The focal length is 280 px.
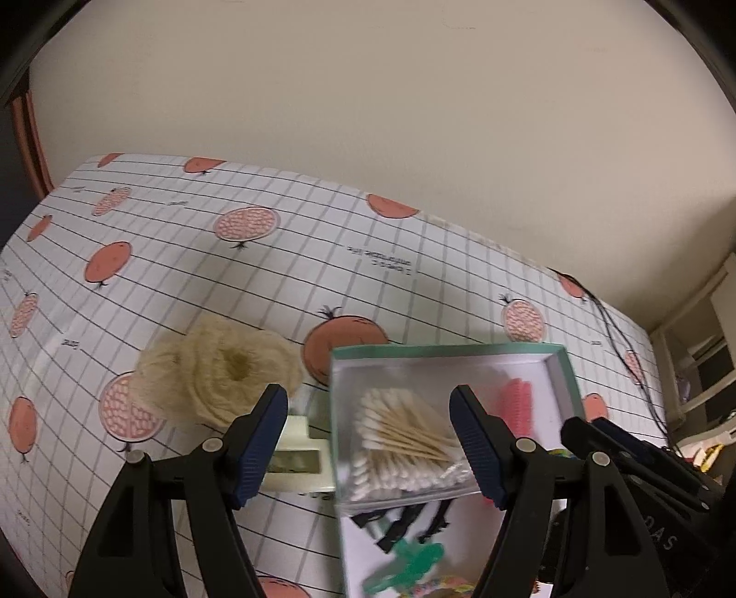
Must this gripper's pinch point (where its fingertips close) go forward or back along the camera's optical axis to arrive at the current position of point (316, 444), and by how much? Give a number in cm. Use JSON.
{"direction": "forward", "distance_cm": 2.7}

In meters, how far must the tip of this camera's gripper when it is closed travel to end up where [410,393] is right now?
0.062

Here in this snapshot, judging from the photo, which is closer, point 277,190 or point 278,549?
point 278,549

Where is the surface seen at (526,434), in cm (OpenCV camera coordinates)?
(12.6, 9.2, 18.2)

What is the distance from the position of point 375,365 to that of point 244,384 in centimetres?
9.6

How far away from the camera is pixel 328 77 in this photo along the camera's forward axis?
0.887 feet

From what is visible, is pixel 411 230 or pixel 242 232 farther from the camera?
pixel 411 230

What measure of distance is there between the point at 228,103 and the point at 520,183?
45.8 cm

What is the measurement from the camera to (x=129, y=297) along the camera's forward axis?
20.0 cm

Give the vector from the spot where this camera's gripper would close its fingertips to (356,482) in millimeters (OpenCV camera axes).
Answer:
(-5, 56, 5)

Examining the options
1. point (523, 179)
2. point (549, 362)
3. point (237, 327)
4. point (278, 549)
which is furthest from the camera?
point (523, 179)

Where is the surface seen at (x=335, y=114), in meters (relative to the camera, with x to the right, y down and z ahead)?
(-0.042, -0.275, 0.311)

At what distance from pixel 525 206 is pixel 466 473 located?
0.367 m

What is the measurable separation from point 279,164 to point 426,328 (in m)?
0.333

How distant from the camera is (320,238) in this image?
281 mm

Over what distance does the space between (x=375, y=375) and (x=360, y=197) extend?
228 mm

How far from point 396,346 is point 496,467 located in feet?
0.436

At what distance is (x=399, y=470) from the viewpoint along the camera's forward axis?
5.48 inches

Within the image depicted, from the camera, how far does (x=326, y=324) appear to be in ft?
0.754

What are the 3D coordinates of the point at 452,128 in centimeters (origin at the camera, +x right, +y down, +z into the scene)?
(11.1, -24.1, 29.2)

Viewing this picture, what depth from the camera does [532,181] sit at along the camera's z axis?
1.018ft

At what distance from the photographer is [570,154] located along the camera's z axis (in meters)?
0.258

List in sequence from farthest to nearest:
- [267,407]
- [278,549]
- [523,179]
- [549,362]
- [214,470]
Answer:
[523,179], [549,362], [278,549], [267,407], [214,470]

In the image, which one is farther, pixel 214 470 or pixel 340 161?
pixel 340 161

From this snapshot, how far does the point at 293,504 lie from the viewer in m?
0.151

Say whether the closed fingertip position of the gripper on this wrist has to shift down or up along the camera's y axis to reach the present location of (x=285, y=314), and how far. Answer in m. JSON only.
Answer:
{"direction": "up", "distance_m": 0.036}

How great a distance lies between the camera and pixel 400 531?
0.131 meters
